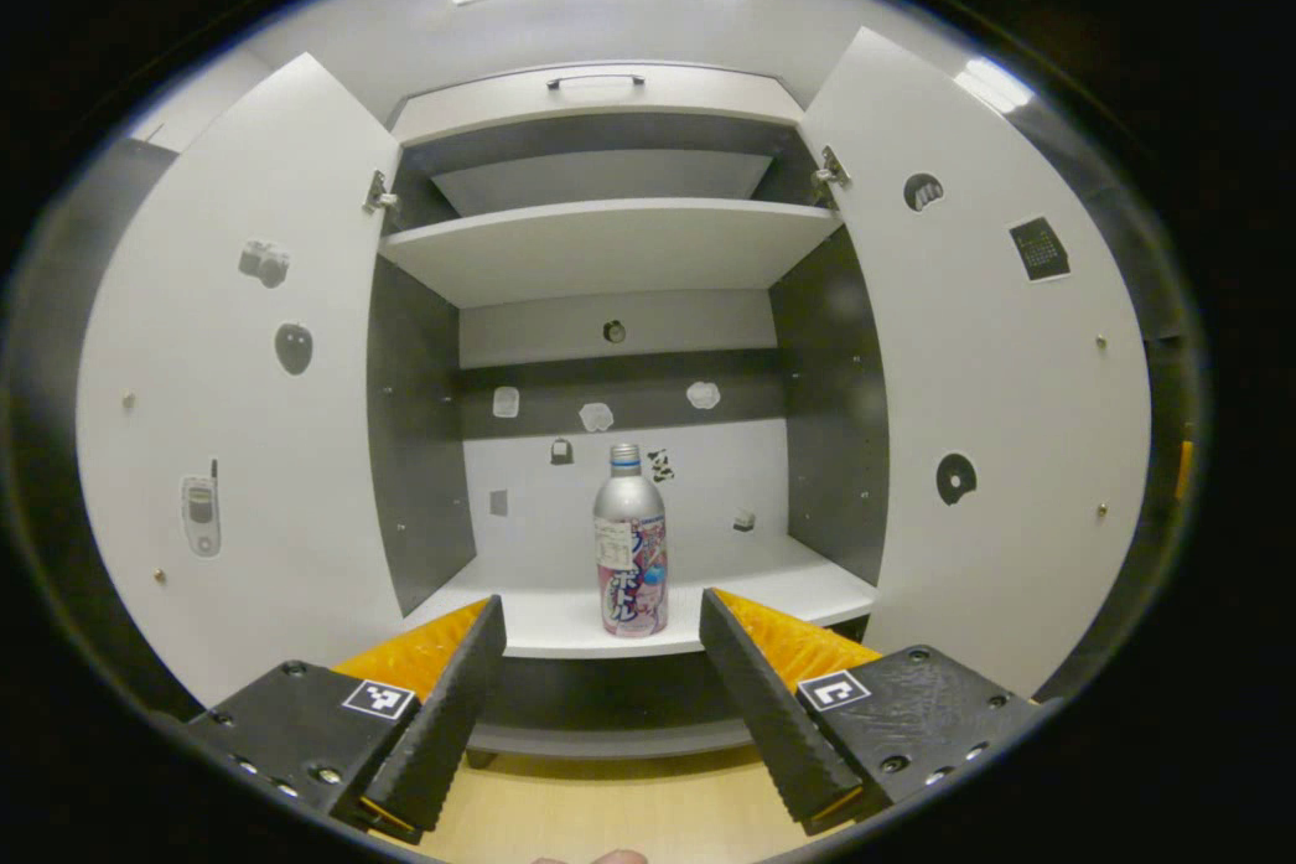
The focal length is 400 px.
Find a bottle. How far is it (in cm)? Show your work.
Pixel: (630, 508)
Edge pixels: (596, 542), (665, 538)
Apparent size = sqrt((665 - 596)^2 + (542 - 538)^2) = 69 px
Physical size ≈ 5.8 cm
Distance = focal length * physical size / apparent size = 400 * 5.8 / 69 = 33.6 cm
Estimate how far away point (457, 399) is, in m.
0.547
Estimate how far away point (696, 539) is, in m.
0.548
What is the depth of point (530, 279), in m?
0.480
